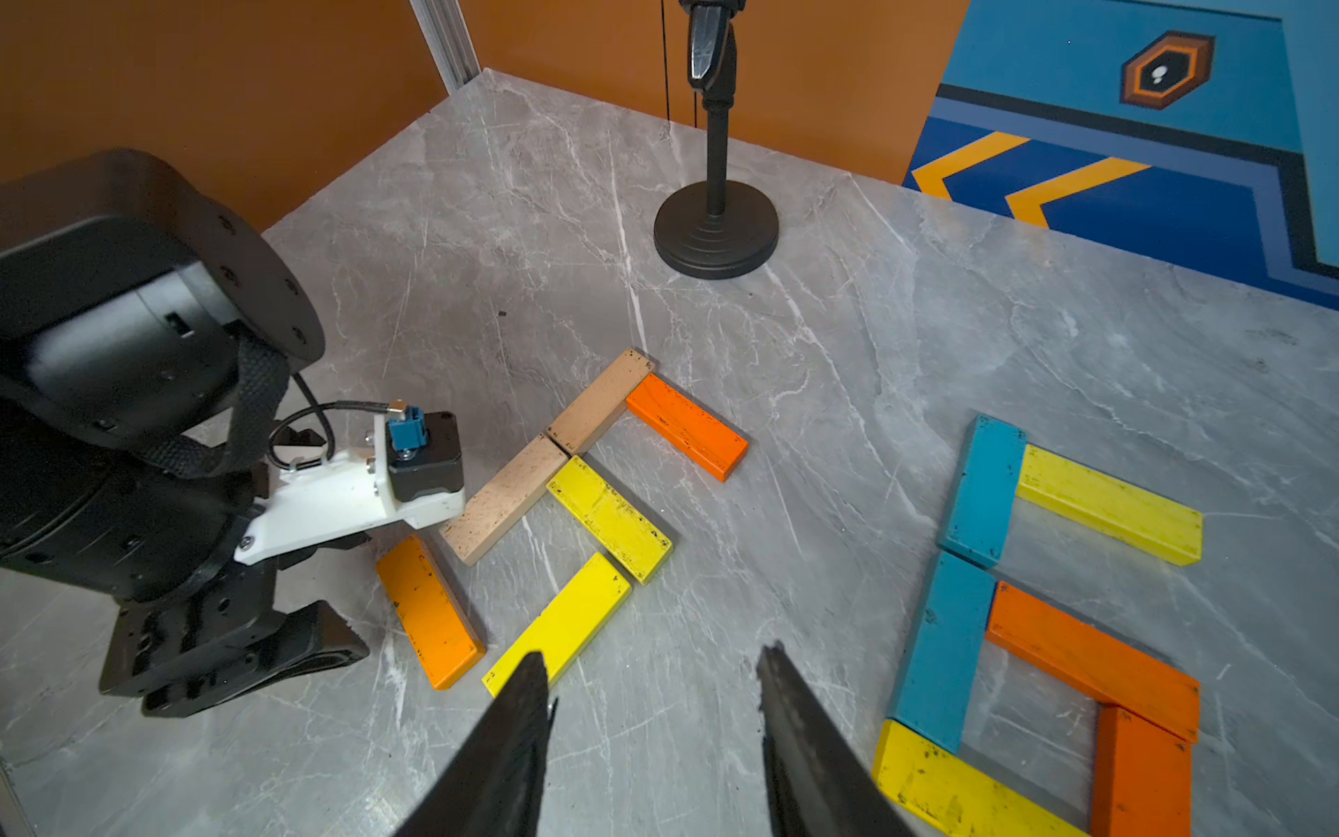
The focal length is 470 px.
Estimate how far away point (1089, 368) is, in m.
0.338
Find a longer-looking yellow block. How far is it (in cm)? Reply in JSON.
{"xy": [927, 780], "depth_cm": 22.1}
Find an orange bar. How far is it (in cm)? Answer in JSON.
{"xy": [1141, 771], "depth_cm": 21.6}
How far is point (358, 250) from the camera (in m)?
0.485
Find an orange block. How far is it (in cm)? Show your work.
Position in the image: (694, 431)
Edges: (637, 387), (737, 464)
Size in pixels = √((737 - 637)² + (464 - 387)²) = 126 px
True size ≈ 9.0 cm
Distance = focal length × true size / size in pixels = 470 × 9.0 / 126 = 33.6 cm
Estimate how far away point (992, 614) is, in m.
0.254
